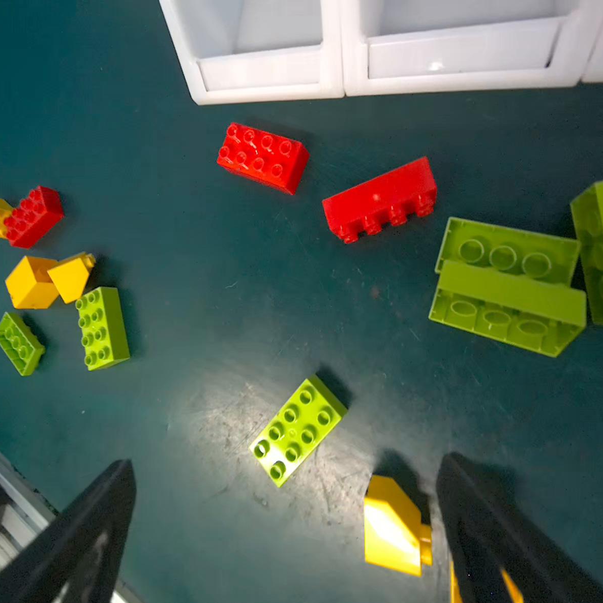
* **TCP centering move for the small red lego @ x=266, y=157:** Left by 0.4 inches, up by 2.3 inches.
* **the yellow sloped lego @ x=31, y=289 offset from the gripper tips along pointing direction:** 9.0 inches.
* **the yellow sloped lego @ x=31, y=289 left-right relation to gripper:** Left.
* **end effector to the small red lego @ x=266, y=157 axial:** 8.0 inches.
